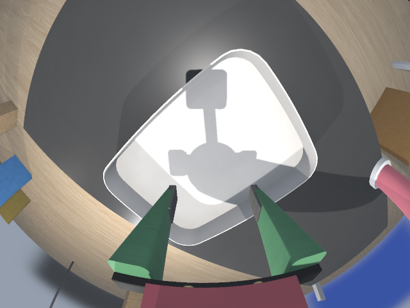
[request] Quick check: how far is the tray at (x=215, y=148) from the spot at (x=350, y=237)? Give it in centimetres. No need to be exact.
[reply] It comes to 63 cm.
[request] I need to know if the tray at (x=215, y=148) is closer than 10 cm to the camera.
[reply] No.
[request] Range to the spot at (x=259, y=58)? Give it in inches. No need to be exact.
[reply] Its depth is about 6 in.
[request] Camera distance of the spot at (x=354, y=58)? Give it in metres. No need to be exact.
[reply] It's roughly 0.64 m from the lens.
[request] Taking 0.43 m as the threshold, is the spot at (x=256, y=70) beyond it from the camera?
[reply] No.
